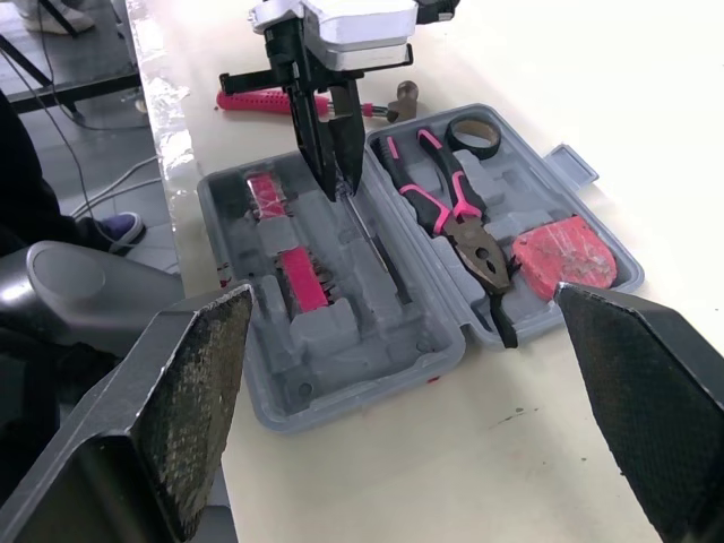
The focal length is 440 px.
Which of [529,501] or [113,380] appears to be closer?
[113,380]

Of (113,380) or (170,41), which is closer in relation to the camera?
(113,380)

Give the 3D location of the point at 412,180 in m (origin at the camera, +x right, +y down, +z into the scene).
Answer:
(0.035, -0.065, 0.320)

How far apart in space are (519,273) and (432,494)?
0.14 m

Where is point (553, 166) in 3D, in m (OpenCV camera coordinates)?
(0.137, -0.075, 0.318)

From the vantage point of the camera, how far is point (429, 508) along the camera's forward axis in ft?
0.71

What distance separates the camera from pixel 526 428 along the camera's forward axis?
0.24 metres

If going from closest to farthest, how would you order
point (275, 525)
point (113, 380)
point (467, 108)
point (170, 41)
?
point (113, 380)
point (275, 525)
point (467, 108)
point (170, 41)

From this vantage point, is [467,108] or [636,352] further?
[467,108]

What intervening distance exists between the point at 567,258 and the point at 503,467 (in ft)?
0.44

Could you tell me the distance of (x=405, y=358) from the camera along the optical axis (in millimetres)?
252

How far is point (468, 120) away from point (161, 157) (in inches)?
10.07

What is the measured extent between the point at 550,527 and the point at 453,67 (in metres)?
0.40

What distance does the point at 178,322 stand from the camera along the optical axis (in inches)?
2.75

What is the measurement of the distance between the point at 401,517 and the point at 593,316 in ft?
0.57

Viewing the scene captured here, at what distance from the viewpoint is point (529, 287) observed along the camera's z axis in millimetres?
274

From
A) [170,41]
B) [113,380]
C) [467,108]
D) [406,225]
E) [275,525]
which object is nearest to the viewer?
[113,380]

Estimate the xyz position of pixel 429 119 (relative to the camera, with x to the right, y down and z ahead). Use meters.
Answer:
(0.051, -0.118, 0.344)

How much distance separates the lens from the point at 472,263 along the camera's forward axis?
277mm

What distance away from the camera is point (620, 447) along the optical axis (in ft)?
0.26

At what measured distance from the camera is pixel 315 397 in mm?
241

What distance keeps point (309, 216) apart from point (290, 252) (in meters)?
0.04

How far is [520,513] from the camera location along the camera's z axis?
0.21m
